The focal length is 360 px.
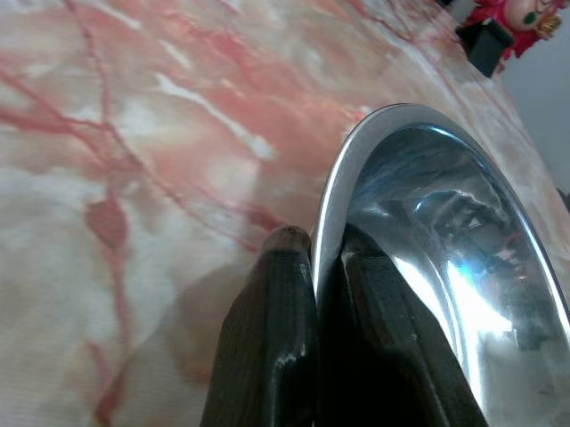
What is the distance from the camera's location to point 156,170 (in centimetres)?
15.3

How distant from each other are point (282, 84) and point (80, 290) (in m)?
0.182

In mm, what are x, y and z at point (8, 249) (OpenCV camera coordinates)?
(-84, 11, 109)

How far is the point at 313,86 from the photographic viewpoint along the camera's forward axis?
0.872ft

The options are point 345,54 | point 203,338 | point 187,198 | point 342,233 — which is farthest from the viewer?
point 345,54

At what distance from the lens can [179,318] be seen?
0.415 feet

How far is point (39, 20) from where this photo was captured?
0.160 meters

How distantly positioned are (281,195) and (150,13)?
12.9 centimetres

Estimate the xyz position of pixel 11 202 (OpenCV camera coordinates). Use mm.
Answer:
(-89, -4, 116)

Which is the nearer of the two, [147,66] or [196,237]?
[196,237]

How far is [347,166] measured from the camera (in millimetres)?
91

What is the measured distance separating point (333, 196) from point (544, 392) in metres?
0.153

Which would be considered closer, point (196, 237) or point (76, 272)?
point (76, 272)

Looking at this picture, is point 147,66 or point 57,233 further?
point 147,66

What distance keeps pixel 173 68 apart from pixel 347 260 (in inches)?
6.48

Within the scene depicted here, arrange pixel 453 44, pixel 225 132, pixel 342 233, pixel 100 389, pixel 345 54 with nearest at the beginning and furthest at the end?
1. pixel 342 233
2. pixel 100 389
3. pixel 225 132
4. pixel 345 54
5. pixel 453 44

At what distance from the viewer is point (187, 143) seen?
0.171m

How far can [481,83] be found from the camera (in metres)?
0.598

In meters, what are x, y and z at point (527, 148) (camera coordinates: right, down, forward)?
(0.370, -0.103, 0.558)

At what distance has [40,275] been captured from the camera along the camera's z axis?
11.0cm

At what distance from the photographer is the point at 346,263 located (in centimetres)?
7.3

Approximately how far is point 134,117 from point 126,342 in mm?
97

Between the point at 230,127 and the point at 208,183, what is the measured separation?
4.3 cm
